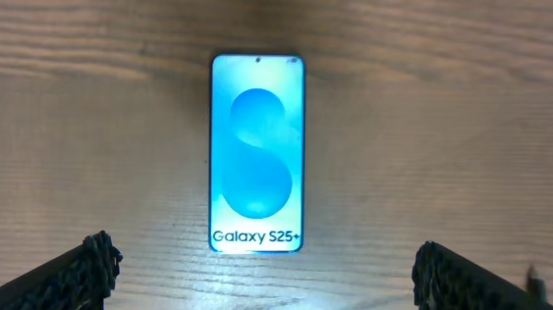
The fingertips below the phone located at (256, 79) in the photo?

yes

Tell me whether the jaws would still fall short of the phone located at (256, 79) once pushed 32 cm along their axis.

no

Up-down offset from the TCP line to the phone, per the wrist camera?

up 0.9 cm

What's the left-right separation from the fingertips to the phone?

left 0.6 cm

